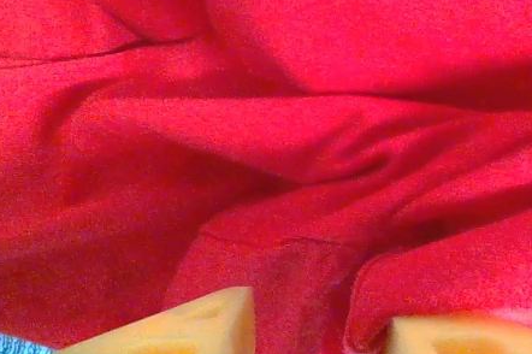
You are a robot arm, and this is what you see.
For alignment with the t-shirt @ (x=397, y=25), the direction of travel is right.
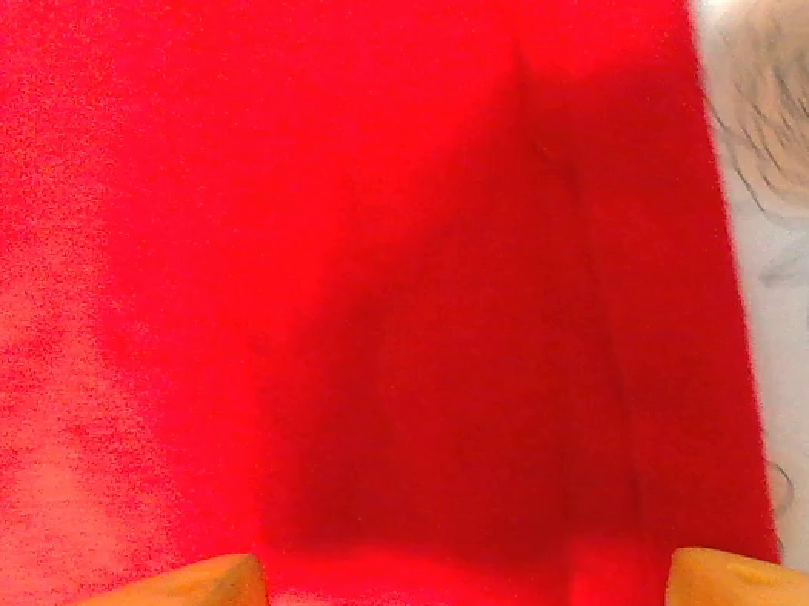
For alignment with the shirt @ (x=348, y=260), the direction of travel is left.
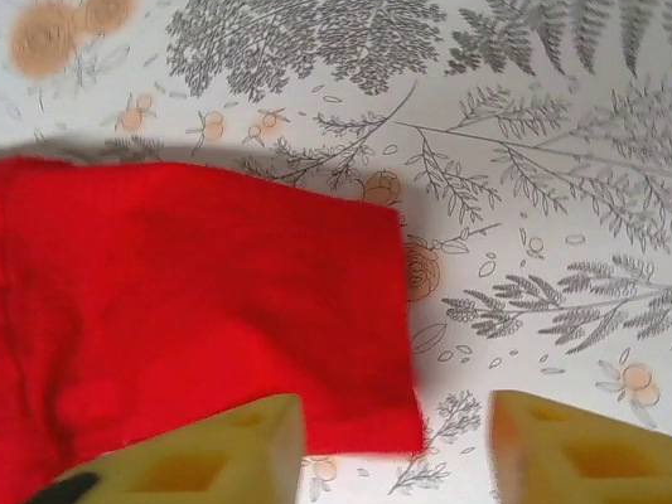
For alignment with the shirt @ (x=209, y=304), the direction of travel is left.
